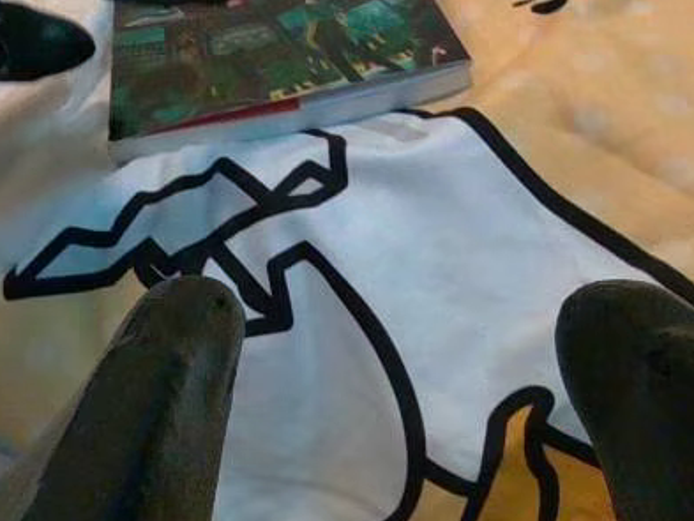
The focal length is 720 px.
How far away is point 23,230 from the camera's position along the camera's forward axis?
0.259m

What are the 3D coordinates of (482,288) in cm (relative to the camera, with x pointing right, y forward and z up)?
(4.2, 22.4, -0.9)

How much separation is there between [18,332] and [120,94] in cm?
10.3

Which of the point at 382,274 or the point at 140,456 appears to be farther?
the point at 382,274

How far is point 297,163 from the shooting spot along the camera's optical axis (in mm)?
246

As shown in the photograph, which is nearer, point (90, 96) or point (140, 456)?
point (140, 456)

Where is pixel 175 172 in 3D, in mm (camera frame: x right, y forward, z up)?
(-61, 255, 31)

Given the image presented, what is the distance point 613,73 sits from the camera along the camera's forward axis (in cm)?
24.7

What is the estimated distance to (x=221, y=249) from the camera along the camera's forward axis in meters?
0.239

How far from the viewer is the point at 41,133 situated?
0.284 meters

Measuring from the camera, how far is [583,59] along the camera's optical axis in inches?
9.99

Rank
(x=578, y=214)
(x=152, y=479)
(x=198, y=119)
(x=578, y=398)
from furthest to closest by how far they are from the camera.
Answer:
(x=198, y=119), (x=578, y=214), (x=578, y=398), (x=152, y=479)

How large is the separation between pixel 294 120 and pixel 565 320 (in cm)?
17.8

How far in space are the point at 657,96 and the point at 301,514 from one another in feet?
0.599

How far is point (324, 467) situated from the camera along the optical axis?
0.768 feet

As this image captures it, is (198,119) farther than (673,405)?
Yes

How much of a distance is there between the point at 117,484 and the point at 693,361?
0.189 feet

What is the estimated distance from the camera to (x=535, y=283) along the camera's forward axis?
0.220 m

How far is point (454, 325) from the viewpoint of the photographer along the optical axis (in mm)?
224

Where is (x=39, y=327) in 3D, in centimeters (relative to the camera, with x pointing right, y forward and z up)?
(-10.3, 24.0, -2.2)

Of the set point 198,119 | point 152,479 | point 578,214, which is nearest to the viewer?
point 152,479

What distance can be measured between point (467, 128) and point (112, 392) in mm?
190

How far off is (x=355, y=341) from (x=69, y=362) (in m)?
0.097
